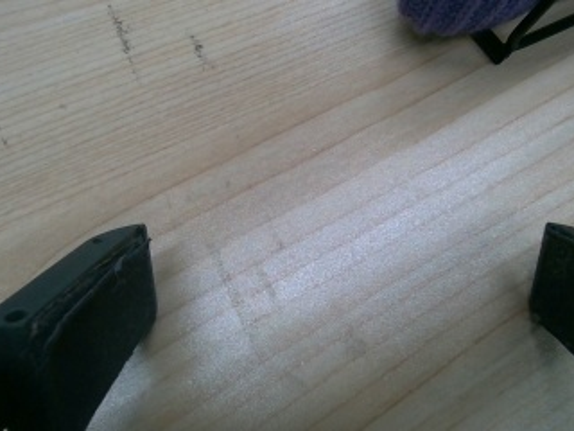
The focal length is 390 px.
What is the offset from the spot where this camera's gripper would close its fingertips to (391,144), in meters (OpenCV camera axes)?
(0.017, -0.028, 0.000)

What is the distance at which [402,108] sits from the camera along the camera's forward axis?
11.7 cm

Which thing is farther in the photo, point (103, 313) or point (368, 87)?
point (368, 87)

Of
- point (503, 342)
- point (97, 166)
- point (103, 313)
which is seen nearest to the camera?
point (103, 313)

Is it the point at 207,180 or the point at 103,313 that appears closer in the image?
the point at 103,313

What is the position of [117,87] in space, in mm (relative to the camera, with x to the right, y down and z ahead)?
(-53, -40, 124)

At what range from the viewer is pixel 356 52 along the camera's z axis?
12.5cm

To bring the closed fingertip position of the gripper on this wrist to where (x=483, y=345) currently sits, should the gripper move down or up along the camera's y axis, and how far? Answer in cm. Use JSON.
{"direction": "down", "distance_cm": 2.4}

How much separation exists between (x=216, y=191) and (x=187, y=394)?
0.05 m

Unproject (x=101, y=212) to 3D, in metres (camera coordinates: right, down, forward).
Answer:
(-0.052, -0.001, 0.110)

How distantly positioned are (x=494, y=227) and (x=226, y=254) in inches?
2.86

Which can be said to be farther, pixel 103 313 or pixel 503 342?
pixel 503 342

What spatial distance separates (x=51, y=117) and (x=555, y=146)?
0.15m

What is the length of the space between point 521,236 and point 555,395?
0.129 ft

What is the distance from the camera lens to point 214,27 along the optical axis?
13.1cm

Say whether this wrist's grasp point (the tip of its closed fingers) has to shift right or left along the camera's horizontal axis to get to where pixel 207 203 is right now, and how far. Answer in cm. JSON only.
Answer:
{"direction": "left", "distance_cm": 3.6}

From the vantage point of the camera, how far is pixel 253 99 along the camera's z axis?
121 mm

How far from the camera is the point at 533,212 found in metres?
0.10

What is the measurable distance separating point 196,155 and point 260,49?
0.04 meters

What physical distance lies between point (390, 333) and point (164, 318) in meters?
0.06

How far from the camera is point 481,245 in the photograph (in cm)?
10.2

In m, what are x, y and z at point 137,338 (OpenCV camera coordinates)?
(-0.030, 0.025, 0.080)

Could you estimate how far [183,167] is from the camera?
0.11m

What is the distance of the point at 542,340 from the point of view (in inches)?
3.68

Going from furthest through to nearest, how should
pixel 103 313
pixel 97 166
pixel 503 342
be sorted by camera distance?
pixel 97 166
pixel 503 342
pixel 103 313

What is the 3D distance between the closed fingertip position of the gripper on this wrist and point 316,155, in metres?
0.03

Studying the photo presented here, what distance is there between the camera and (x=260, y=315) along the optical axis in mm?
99
